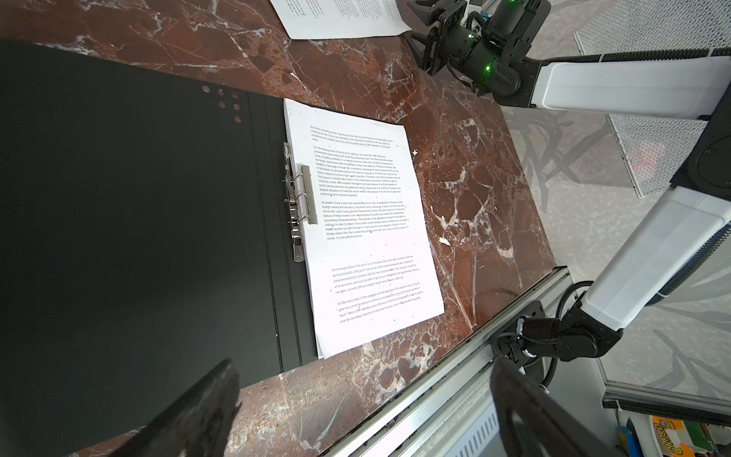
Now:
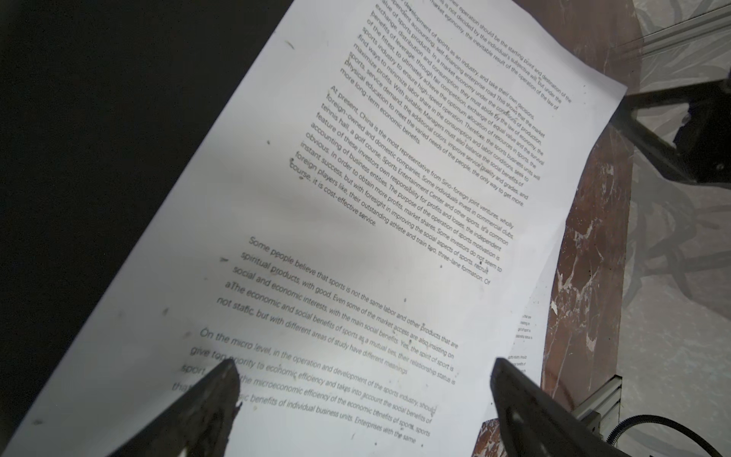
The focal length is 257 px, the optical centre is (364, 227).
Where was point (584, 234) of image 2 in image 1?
[457, 180]
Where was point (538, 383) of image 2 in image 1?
[446, 296]
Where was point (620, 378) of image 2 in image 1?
[565, 267]
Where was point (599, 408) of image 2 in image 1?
[541, 297]
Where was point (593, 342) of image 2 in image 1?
[509, 250]
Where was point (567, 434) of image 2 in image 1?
on the gripper
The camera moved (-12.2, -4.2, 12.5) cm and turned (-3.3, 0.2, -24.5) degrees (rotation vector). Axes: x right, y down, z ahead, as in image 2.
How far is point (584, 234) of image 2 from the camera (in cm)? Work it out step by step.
Same point in image 1: (457, 180)
Lens distortion: small
Corrected for the turn = (457, 180) rotated by (3.3, -0.2, 24.5) degrees = (471, 208)
Parallax in x = 471 - 584 = -113 px
Pixels from centre = 471 - 364 = 107 px
Depth = (focal length * move right - pixels from centre * move ahead) / parallax = (257 * (-12.2) - 107 * 12.5) / (-113) = (-3135.4 - 1337.5) / (-113) = -4472.9 / (-113) = 39.6 cm
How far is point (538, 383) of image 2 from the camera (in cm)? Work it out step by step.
Same point in image 1: (446, 296)
Lens distortion: small, but non-square pixels can throw off triangulation
Depth by eye: about 29.9 cm
